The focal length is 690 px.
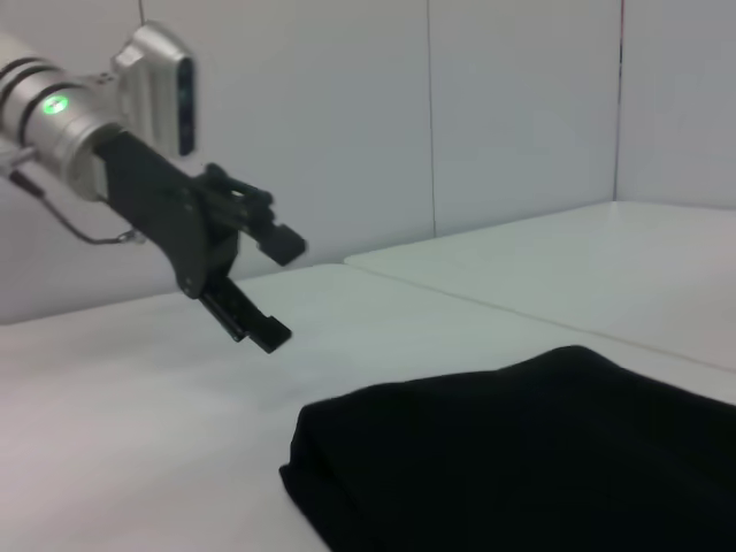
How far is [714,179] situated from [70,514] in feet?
3.302

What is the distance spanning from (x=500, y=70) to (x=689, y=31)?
0.952ft

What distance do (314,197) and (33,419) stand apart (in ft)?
1.601

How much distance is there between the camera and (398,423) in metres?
0.421

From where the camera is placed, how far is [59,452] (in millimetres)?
416

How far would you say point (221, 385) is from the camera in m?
0.505

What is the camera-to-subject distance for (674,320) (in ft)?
1.956

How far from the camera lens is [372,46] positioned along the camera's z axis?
0.888 meters

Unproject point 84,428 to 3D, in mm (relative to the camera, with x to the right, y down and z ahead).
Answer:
(-185, 96, 447)

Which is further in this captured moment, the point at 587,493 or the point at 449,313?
the point at 449,313

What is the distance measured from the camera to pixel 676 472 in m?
0.353

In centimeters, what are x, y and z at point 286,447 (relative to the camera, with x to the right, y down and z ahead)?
(-5.1, 9.9, 40.7)

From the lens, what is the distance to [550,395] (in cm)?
45.2

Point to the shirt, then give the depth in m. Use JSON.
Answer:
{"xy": [516, 459], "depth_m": 0.374}

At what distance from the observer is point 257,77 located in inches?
31.89

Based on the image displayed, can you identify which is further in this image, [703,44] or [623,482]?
[703,44]

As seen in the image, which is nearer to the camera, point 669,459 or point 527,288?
point 669,459

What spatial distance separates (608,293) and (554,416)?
0.300 m
